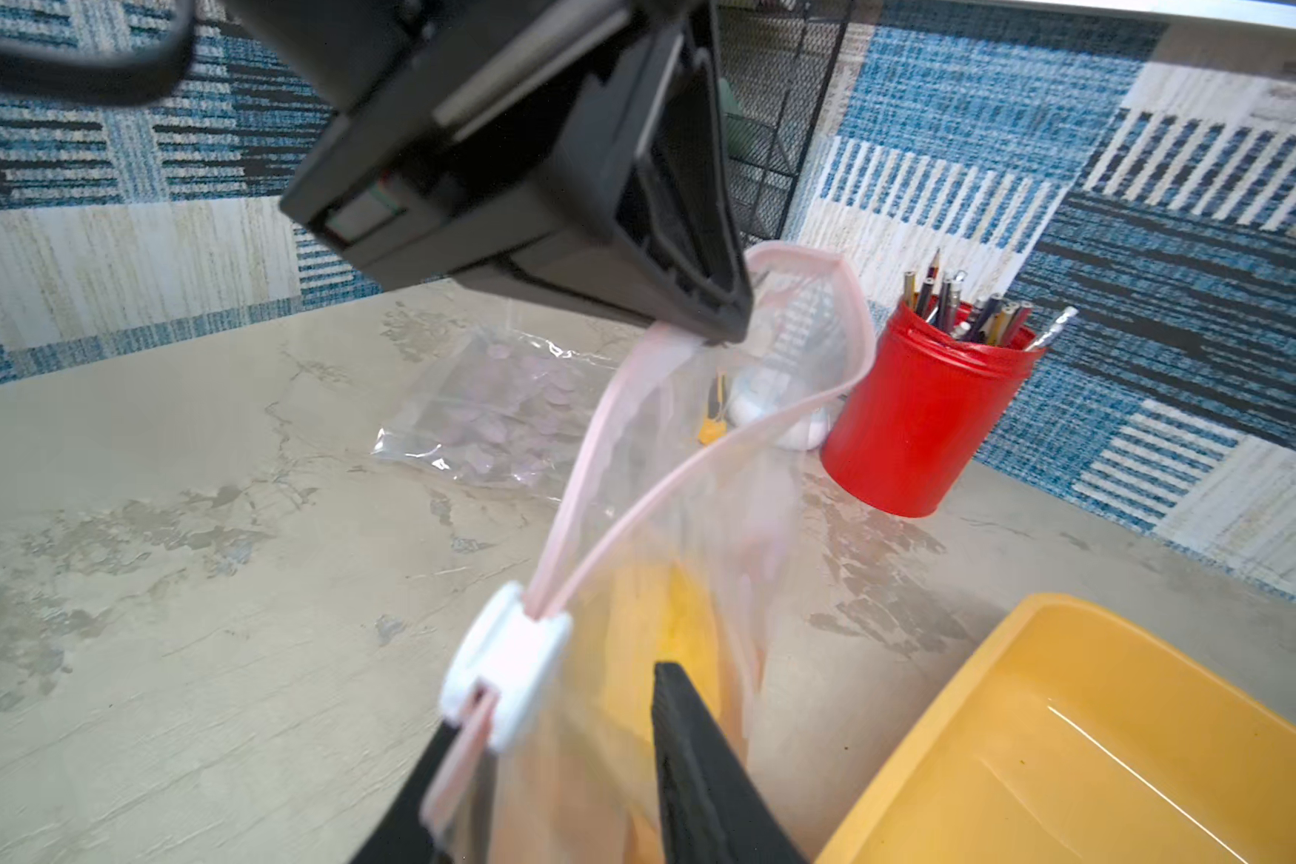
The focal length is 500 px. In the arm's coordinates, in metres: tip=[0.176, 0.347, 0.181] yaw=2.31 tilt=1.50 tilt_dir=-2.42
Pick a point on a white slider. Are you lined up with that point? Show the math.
White slider: at (509, 661)
Where the gripper would land if it went straight down: below the image
Error right in the image ≈ -0.014 m
Error up in the image ≈ -0.002 m
Image right, in the arm's axes = (cos(yaw), sin(yaw)) = (cos(2.31), sin(2.31)) = (-0.674, 0.739)
Image up, in the arm's axes = (-sin(yaw), cos(yaw)) = (-0.739, -0.674)
Move = error right × image right + error up × image up = -0.014 × (-0.674, 0.739) + (-0.002) × (-0.739, -0.674) = (0.011, -0.009) m
Target = tip + move = (0.176, 0.347) + (0.011, -0.009) = (0.187, 0.338) m
Length of the move = √(0.011² + (-0.009)²) = 0.014 m
Lined up (within 0.02 m)? 0.014 < 0.02, so yes
